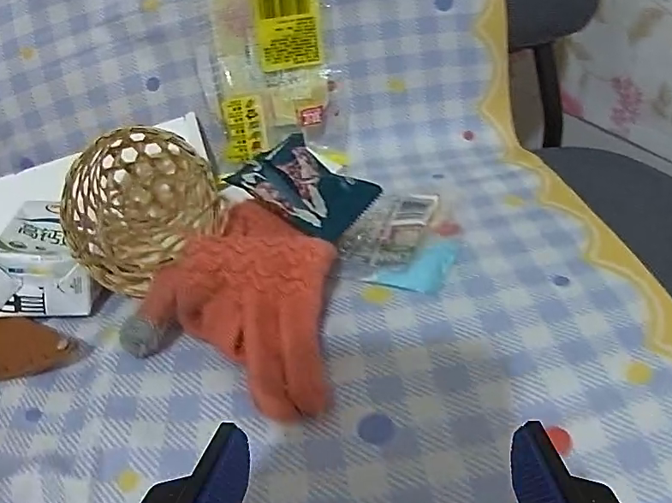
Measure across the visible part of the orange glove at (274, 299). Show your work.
Physical size ≈ 7.0 cm
Edge pixels: (228, 358), (322, 240)
Apparent size = √((322 − 228)² + (358 − 240)²) = 151 px
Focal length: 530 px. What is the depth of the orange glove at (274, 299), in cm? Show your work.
Distance = focal length × physical size ÷ apparent size = 530 × 7.0 ÷ 151 = 24.6 cm
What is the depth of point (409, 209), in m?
0.333
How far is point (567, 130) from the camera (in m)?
0.602
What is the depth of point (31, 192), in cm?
35.4
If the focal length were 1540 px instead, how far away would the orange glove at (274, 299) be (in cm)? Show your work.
Distance = focal length × physical size ÷ apparent size = 1540 × 7.0 ÷ 151 = 71.4 cm
